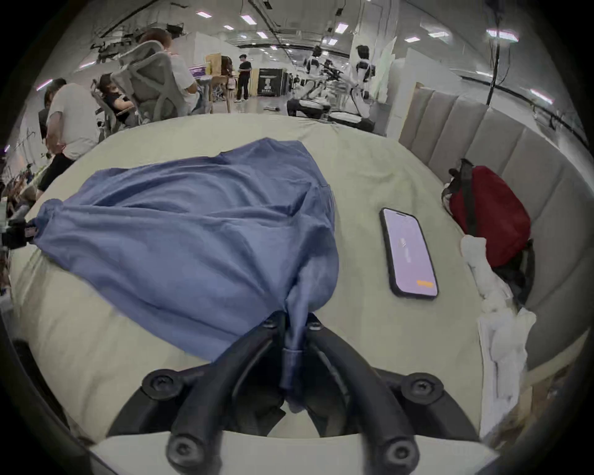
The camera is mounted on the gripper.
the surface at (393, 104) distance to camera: 1931 millimeters
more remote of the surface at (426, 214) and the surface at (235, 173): The surface at (426, 214)
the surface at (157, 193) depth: 220 millimeters
